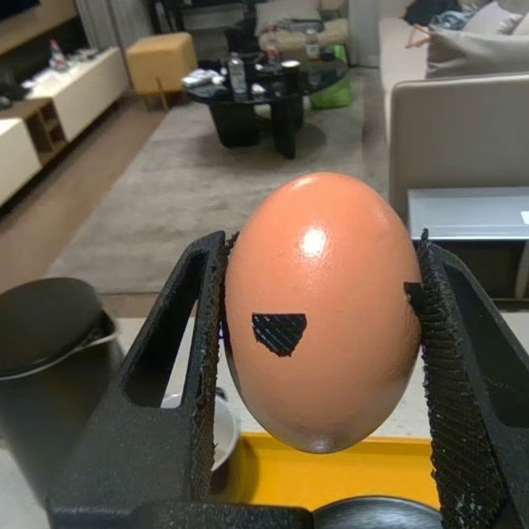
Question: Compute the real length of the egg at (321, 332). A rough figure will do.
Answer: About 6 cm, I think.

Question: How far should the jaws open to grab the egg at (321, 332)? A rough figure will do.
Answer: 4 cm, roughly.

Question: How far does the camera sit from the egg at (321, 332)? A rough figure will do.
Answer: About 10 cm.

